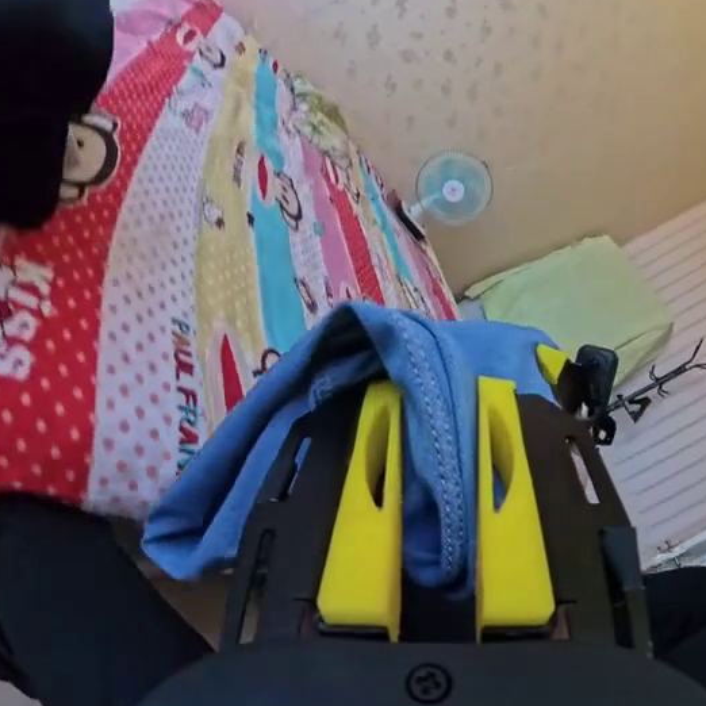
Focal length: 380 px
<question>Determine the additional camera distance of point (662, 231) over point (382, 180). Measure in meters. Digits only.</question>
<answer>0.41</answer>
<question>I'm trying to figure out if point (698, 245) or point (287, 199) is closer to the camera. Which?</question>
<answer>point (287, 199)</answer>
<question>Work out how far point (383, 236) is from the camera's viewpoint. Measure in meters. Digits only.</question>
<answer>1.27</answer>
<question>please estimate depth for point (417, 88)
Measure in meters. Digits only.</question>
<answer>1.39</answer>
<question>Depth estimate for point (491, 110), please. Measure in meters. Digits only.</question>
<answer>1.49</answer>
